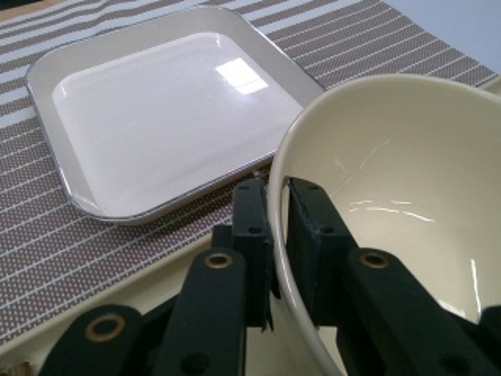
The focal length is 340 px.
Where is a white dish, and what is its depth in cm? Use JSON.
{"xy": [171, 97], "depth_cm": 22.2}
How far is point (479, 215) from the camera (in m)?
0.125
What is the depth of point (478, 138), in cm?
11.7
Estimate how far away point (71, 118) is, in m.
0.209
